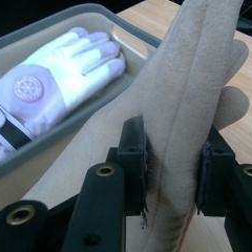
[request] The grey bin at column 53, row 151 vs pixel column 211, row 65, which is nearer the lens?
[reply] pixel column 211, row 65
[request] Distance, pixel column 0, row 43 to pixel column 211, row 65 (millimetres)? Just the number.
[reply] 310
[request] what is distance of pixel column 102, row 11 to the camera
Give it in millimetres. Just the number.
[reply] 326
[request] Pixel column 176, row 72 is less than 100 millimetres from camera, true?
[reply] Yes.
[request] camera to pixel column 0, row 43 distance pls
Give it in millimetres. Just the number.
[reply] 307
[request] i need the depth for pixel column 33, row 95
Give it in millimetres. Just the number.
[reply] 256
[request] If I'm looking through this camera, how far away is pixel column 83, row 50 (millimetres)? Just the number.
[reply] 293
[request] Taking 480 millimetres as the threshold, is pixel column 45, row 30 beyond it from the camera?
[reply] No.
